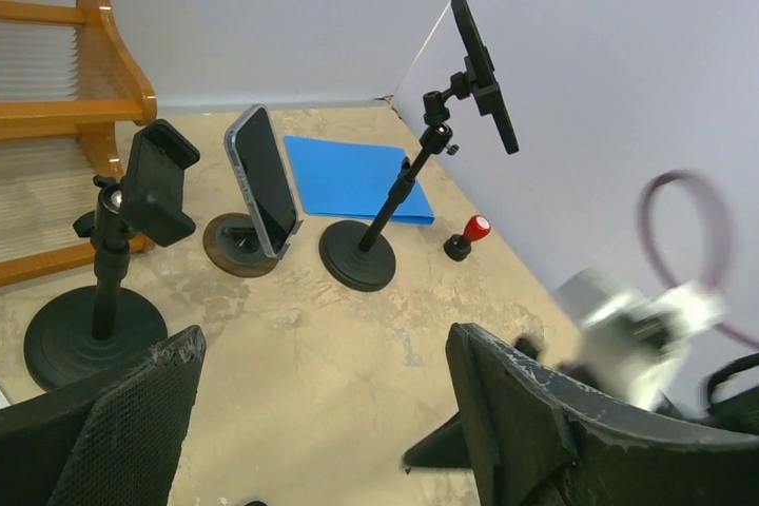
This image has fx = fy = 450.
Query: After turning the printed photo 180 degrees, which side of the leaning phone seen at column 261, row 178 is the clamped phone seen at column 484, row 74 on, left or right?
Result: left
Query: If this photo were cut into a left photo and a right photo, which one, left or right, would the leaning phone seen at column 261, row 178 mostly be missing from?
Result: right
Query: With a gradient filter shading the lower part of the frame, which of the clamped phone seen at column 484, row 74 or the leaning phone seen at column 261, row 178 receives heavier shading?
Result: the leaning phone
